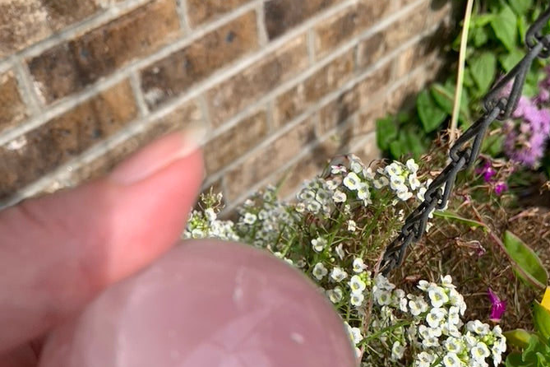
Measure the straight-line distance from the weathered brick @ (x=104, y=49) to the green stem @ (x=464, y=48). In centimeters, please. 49.2 centimeters
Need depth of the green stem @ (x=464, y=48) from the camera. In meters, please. 1.265 meters
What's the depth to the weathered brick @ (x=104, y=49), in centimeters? 95.9 centimeters
